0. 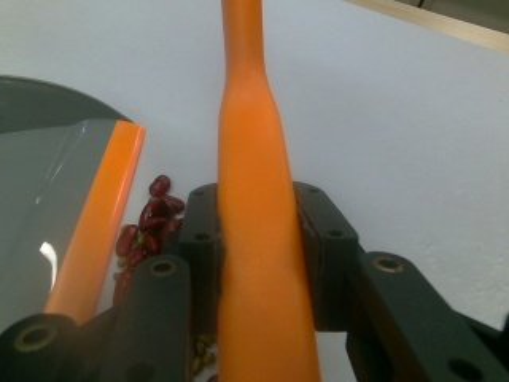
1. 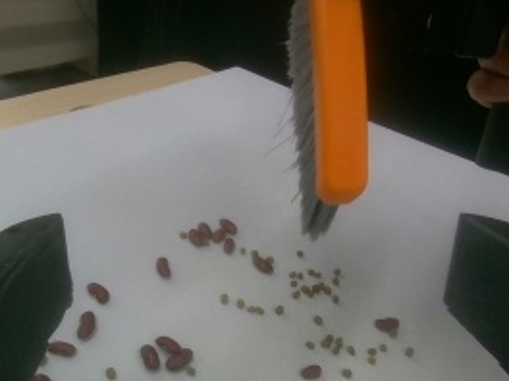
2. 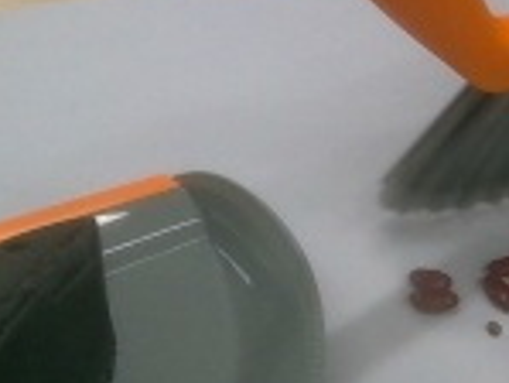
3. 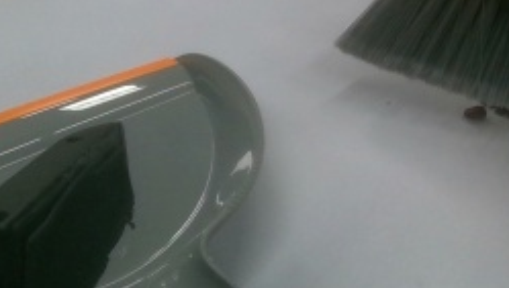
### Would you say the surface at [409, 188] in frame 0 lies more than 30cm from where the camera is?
No

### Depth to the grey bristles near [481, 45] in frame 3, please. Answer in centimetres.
The distance between the camera and the grey bristles near [481, 45] in frame 3 comes out to 21.6cm.

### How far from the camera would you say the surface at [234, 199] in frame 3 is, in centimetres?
The estimated depth of the surface at [234, 199] in frame 3 from the camera is 19.9cm.

